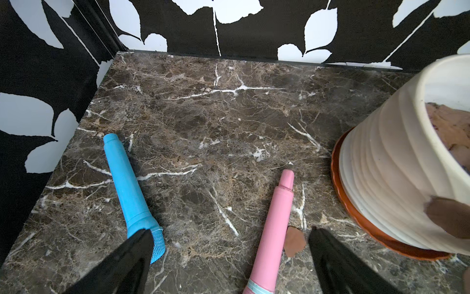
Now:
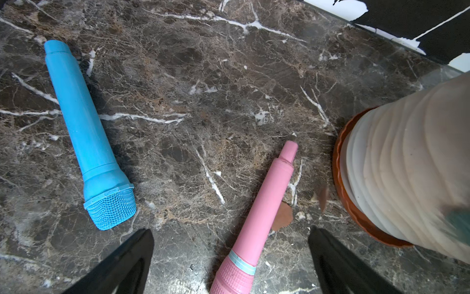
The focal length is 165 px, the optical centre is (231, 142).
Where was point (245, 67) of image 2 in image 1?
[239, 119]
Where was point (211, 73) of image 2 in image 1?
[214, 130]
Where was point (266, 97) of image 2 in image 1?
[260, 137]
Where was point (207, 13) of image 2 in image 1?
[206, 89]
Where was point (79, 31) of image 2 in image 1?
[123, 123]
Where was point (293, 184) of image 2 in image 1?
[299, 209]
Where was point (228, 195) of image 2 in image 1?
[240, 227]
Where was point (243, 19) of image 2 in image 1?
[232, 87]
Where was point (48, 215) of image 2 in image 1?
hidden
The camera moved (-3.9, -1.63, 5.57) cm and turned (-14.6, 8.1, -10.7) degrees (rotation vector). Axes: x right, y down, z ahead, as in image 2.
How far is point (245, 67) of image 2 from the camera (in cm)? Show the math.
Same point in image 1: (239, 119)
Lens distortion: small
Without the rotation = (239, 119) rotated by (14.6, -8.1, 10.7) degrees = (224, 73)
Parallax in x = 224 − 245 = -21 px
Pixels from centre = 224 − 231 = -7 px
Depth = (focal length × move right − pixels from centre × move ahead) ÷ parallax = (165 × (-3.9) − (-7) × 5.57) ÷ (-21) = (-643.5 − (-38.99)) ÷ (-21) = -604.51 ÷ (-21) = 28.8 cm
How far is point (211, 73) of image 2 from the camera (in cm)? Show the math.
Same point in image 1: (214, 130)
Lens distortion: small
Without the rotation = (214, 130) rotated by (14.6, -8.1, 10.7) degrees = (195, 80)
Parallax in x = 195 − 211 = -16 px
Pixels from centre = 195 − 231 = -36 px
Depth = (focal length × move right − pixels from centre × move ahead) ÷ parallax = (165 × (-3.9) − (-36) × 5.57) ÷ (-16) = (-643.5 − (-200.52)) ÷ (-16) = -442.98 ÷ (-16) = 27.7 cm
